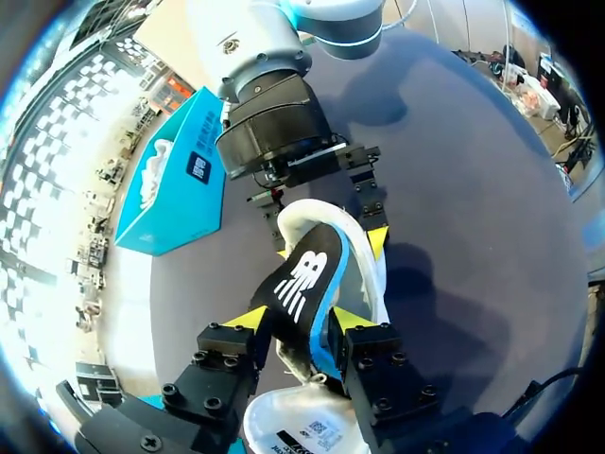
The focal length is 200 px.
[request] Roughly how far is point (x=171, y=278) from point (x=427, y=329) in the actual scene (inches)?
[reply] I get 19.6in.
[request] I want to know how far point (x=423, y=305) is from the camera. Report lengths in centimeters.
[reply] It's roughly 17.7cm from the lens.
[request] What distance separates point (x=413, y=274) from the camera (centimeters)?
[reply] Roughly 19.3cm.
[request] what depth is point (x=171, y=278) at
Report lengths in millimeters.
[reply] 394mm, roughly.
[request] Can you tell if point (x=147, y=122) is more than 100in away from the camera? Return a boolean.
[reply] True
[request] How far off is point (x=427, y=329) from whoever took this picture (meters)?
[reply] It's roughly 0.166m from the lens.
